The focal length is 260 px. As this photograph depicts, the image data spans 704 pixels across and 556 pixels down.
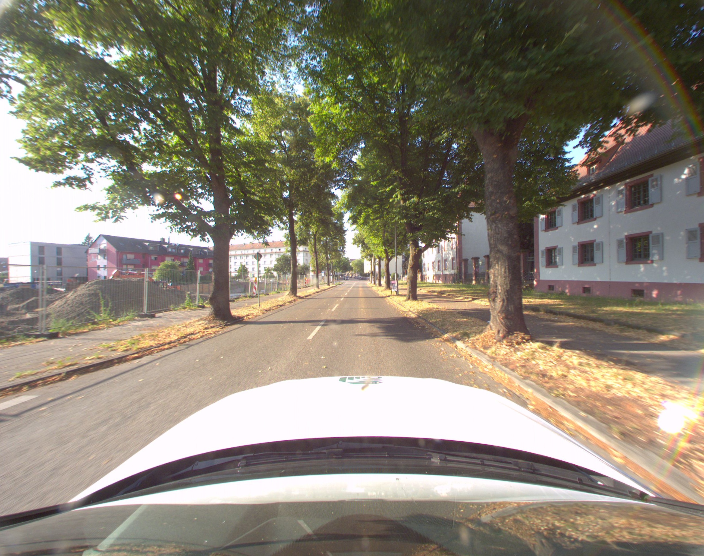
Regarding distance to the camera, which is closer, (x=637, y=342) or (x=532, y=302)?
(x=637, y=342)

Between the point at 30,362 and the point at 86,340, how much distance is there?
243 cm

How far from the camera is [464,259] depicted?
39.5m

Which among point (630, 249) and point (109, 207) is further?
point (630, 249)

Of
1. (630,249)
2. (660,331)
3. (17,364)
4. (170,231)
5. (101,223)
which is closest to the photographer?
(17,364)

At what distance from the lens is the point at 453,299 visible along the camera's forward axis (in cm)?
1689

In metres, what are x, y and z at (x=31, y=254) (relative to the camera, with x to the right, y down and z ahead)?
(-87.97, -5.83, 71.14)

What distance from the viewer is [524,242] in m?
24.9

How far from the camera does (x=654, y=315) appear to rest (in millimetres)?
7455

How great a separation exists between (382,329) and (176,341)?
5.60 metres

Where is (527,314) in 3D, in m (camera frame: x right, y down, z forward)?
(6.19, 1.35, 9.53)

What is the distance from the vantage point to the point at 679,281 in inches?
498

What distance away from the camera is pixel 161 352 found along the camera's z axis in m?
6.13

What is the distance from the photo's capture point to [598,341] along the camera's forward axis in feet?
18.1

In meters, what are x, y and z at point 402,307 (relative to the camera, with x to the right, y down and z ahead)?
(2.30, 1.59, 13.45)

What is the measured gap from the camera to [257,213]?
33.5 ft

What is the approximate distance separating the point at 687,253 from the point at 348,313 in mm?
16023

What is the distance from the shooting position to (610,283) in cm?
1608

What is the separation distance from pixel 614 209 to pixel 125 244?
317 feet

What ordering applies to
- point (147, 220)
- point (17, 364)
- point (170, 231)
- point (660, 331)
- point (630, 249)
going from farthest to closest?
point (630, 249)
point (170, 231)
point (147, 220)
point (660, 331)
point (17, 364)

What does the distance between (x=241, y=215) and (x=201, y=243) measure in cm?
223

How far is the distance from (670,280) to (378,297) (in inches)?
638

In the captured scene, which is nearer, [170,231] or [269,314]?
[170,231]
